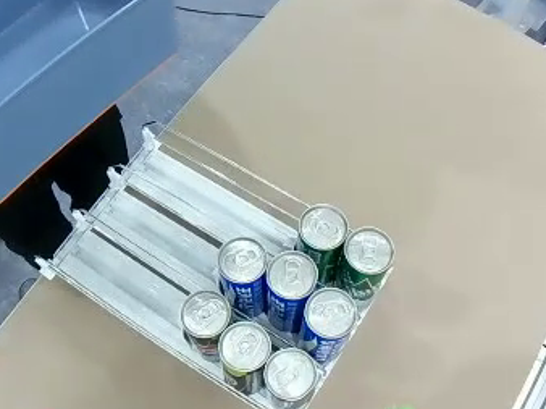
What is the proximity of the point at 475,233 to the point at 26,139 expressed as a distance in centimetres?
56.8

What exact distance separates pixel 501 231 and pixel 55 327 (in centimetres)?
60.1

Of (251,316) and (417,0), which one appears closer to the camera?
(251,316)

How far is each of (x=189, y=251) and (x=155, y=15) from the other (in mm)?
320

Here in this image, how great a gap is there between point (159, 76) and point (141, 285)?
57.04 inches

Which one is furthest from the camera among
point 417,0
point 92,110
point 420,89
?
point 417,0

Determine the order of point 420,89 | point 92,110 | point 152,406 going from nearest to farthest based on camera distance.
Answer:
point 92,110 → point 152,406 → point 420,89

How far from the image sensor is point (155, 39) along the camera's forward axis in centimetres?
53.7

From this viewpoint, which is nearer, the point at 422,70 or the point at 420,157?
the point at 420,157

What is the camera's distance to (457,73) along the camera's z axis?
86.8 cm

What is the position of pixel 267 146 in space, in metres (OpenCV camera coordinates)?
(-0.007, -0.081, 0.803)

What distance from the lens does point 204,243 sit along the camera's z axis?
736 millimetres

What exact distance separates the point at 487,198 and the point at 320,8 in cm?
40.8

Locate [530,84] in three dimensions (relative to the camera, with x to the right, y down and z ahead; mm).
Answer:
(417, -196, 865)

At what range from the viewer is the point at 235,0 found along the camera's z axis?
86.04 inches

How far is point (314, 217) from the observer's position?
0.60 metres

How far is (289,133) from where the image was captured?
813mm

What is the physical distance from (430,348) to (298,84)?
0.42m

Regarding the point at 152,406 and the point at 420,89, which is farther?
the point at 420,89

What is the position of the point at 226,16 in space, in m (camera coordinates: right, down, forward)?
(-0.167, -0.720, 2.148)

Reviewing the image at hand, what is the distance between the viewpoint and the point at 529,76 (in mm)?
872

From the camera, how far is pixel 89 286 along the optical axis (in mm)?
708

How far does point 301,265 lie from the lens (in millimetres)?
577
